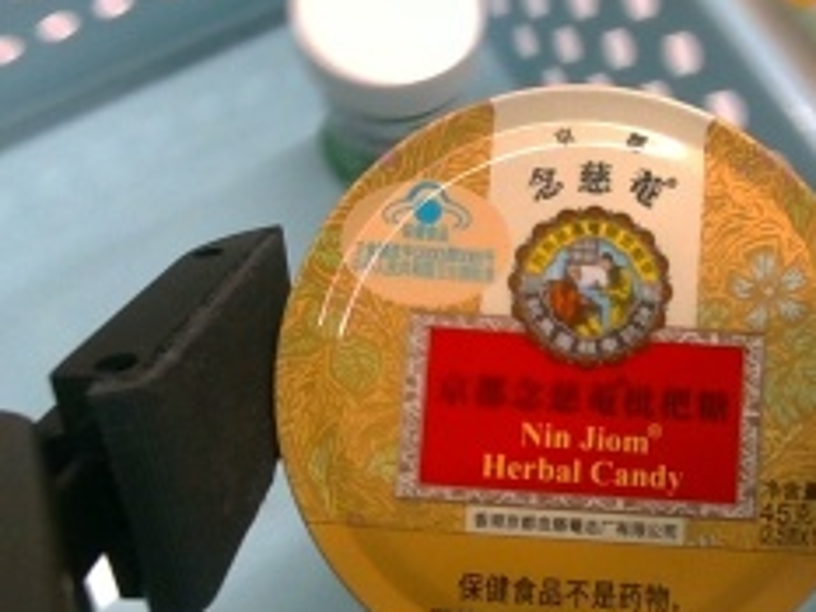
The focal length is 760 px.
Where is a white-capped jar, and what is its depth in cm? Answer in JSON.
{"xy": [390, 22], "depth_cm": 16.2}
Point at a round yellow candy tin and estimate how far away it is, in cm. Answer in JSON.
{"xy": [583, 389], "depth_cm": 8.0}
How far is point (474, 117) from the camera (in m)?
0.081
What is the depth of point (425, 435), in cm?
7.9
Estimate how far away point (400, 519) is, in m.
0.079
